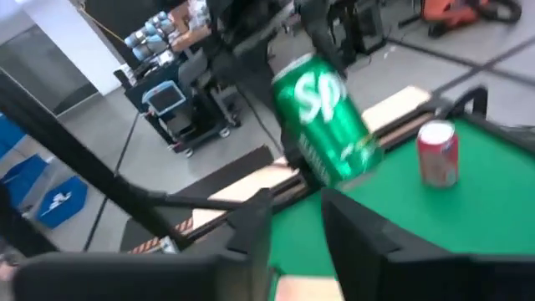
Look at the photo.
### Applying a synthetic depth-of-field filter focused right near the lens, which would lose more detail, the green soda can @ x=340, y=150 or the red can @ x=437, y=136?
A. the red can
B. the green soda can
A. the red can

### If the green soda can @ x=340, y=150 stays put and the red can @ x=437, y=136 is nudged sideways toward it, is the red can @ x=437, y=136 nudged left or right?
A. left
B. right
A. left

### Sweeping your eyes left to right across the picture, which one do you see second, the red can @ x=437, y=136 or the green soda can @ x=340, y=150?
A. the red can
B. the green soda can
A. the red can

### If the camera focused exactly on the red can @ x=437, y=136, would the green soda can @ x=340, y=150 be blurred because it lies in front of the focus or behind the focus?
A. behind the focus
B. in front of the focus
B. in front of the focus

